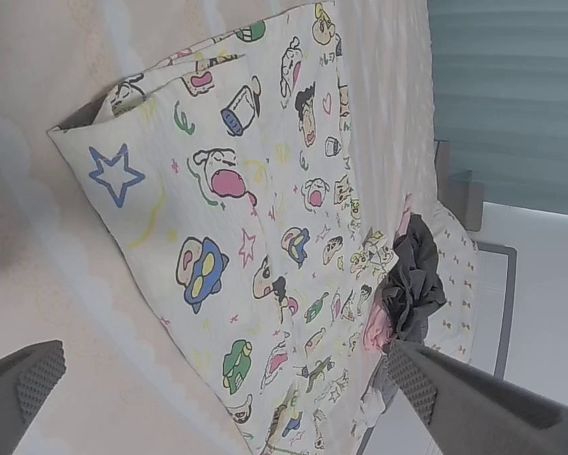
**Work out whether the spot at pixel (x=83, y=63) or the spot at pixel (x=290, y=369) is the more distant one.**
The spot at pixel (x=290, y=369)

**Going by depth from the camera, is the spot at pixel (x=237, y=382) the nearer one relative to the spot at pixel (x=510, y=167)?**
Yep

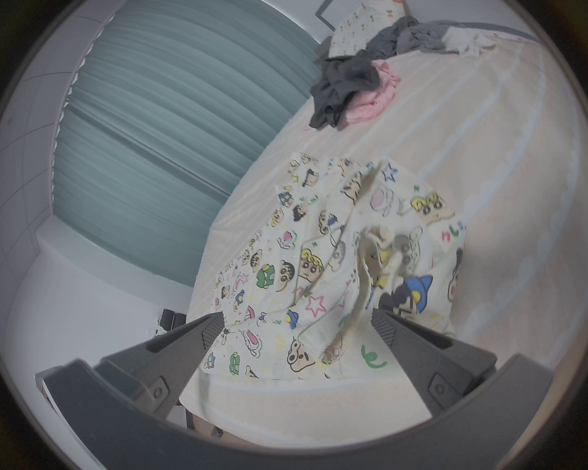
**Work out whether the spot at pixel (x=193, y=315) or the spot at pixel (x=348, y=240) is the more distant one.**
The spot at pixel (x=193, y=315)

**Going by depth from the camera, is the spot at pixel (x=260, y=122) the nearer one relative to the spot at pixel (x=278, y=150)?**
Nope

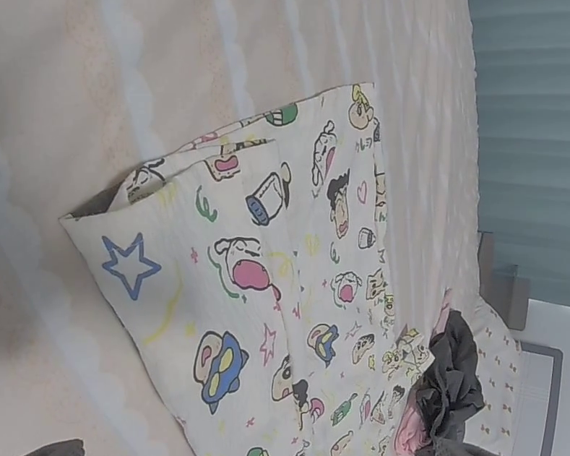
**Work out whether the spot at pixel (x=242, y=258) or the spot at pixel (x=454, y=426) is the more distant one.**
The spot at pixel (x=454, y=426)

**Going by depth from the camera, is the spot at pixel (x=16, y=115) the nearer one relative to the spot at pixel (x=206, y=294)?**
Yep

